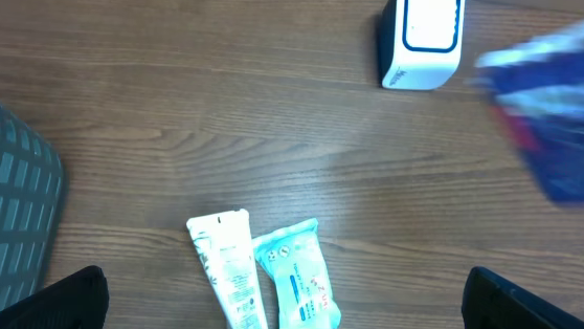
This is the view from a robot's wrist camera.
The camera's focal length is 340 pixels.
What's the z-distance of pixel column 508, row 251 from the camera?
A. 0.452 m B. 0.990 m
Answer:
A.
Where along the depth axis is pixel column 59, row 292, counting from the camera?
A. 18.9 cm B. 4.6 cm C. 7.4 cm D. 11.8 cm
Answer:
C.
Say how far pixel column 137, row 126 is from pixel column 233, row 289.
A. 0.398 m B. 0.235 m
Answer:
B.
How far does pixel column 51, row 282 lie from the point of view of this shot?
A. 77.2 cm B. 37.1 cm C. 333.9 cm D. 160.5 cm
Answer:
B.
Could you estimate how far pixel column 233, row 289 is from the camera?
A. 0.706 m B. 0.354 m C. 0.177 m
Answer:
B.
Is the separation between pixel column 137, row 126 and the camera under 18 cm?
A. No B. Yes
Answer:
A.
